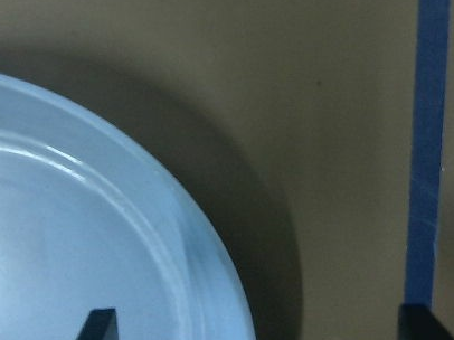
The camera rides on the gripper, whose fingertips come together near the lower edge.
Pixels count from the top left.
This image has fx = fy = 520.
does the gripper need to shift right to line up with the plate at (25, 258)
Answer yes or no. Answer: No.
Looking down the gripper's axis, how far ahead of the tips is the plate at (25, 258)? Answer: 0.8 inches.
